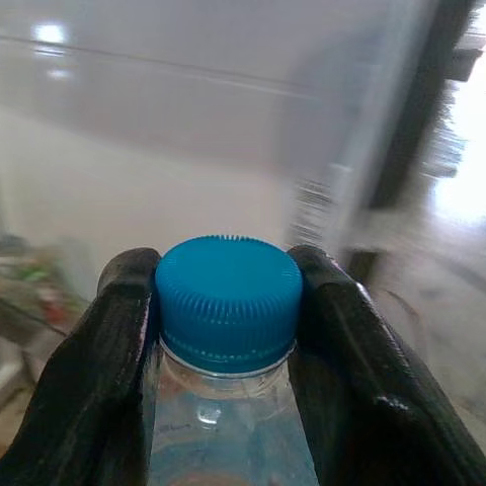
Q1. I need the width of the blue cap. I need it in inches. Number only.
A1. 1.0

